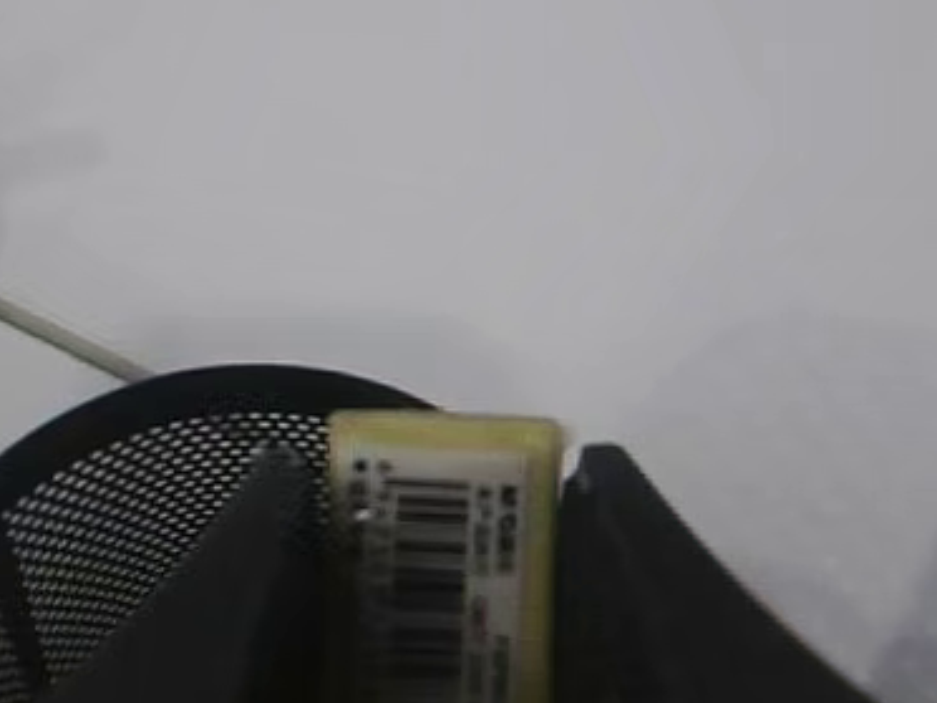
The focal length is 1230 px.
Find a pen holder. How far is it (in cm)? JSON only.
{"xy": [41, 550], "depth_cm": 15.8}
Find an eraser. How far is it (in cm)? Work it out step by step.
Pixel: (437, 593)
Edge pixels: (349, 593), (553, 601)
Size in the image = sqrt((553 - 349)^2 + (601 - 593)^2) = 204 px
Real size: about 1.8 cm
Depth = focal length * real size / size in the image = 1230 * 1.8 / 204 = 10.9 cm
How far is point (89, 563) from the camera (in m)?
0.169
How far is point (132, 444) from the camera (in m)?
0.158
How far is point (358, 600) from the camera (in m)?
0.107
